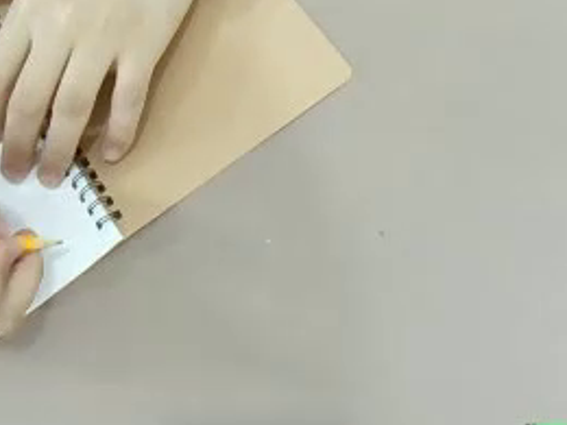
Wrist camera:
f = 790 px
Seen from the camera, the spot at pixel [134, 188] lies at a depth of 385mm.
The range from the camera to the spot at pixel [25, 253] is 348mm.
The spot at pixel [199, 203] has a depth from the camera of 378mm.
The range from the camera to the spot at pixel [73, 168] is 387mm.
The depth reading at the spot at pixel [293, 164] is 375mm.
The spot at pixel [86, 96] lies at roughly 361mm from the camera.
